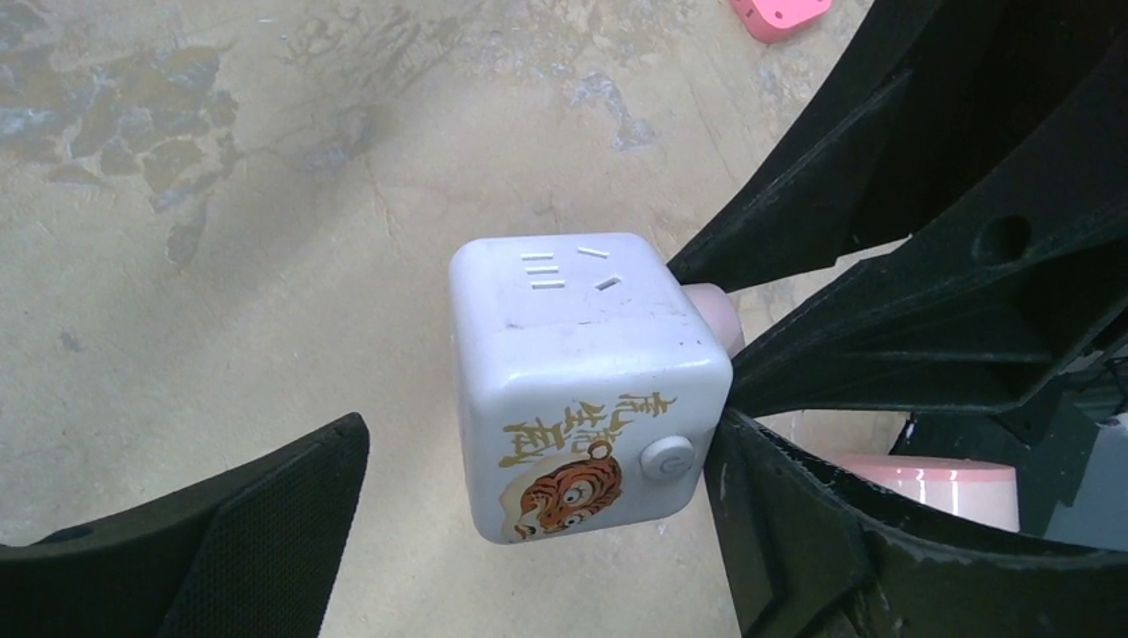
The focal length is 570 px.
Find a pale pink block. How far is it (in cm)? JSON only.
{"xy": [969, 488], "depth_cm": 25.7}
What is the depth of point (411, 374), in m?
0.283
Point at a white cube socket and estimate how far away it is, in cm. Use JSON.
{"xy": [593, 358], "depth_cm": 11.2}
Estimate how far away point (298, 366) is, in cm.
27.0
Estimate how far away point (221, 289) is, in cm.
26.8
